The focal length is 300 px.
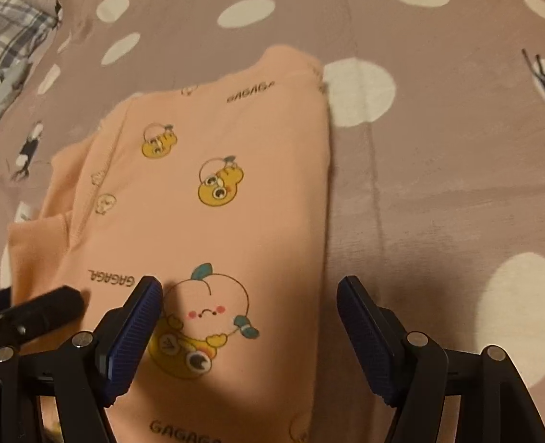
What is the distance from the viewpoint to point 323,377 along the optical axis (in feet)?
0.39

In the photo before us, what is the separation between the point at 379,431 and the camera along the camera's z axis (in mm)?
101

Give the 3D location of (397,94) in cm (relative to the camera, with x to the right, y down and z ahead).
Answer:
(8.4, -8.2, 17.1)

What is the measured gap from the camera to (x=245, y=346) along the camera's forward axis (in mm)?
104

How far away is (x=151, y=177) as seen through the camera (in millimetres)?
150

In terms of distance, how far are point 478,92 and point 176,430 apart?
10.08 inches

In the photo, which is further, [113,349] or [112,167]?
[112,167]

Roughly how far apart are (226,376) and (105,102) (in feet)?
0.99

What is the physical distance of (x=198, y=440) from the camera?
0.293 feet

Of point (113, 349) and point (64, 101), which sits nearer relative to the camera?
point (113, 349)

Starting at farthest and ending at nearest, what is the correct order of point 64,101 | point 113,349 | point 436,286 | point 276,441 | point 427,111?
point 64,101 > point 427,111 > point 436,286 > point 276,441 > point 113,349

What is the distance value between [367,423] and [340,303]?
60 millimetres

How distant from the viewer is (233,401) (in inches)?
3.78

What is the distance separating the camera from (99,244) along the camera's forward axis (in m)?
0.14

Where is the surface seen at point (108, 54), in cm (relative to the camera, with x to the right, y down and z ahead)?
(-23.8, -24.1, 33.3)

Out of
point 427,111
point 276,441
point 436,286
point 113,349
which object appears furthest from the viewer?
point 427,111

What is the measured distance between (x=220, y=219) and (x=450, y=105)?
161 millimetres

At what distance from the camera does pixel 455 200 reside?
0.14m

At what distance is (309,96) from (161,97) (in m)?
0.10

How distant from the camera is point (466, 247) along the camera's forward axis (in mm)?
124

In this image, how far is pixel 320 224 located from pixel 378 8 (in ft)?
0.81

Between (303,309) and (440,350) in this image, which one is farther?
(303,309)

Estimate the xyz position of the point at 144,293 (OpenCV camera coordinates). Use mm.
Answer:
(-45, 26, 97)
